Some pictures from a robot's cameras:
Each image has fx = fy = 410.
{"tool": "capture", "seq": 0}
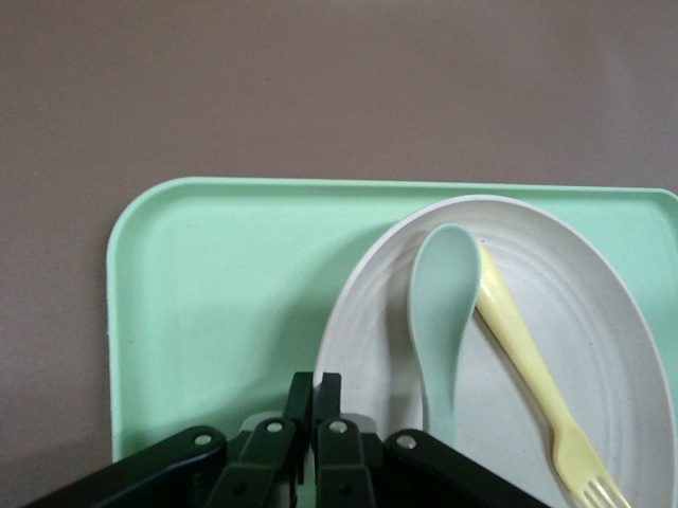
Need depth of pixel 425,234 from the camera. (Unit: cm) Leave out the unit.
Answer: 18.0
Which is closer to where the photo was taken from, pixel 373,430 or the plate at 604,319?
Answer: pixel 373,430
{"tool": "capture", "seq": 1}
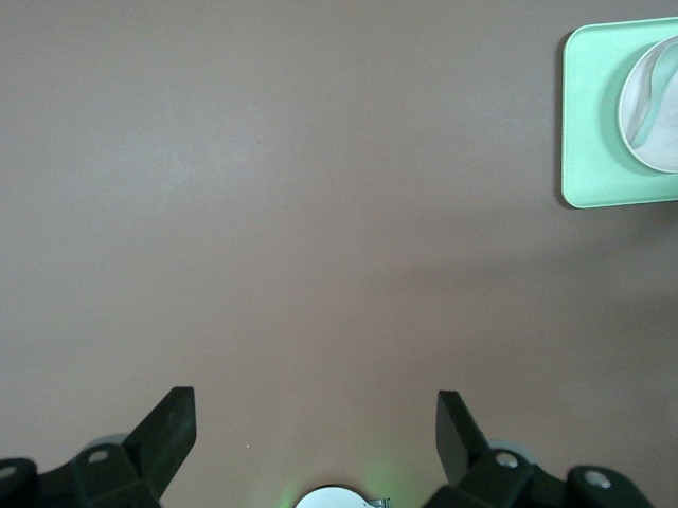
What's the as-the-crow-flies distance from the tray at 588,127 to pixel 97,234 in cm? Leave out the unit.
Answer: 77.8
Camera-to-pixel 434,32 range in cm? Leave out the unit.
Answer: 59.8
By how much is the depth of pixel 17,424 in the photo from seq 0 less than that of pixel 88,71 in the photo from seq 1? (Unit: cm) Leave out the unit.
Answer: 45.2
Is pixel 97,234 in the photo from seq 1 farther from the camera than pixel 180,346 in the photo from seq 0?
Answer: Yes.
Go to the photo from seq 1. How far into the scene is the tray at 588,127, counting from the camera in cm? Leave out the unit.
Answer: 62.4
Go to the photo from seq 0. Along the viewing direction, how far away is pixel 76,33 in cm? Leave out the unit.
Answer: 17.8
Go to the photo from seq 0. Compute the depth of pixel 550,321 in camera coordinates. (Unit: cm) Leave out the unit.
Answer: 20.4
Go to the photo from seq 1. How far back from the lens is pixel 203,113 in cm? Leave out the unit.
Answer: 61.1
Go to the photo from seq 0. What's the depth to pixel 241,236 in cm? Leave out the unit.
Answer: 18.1
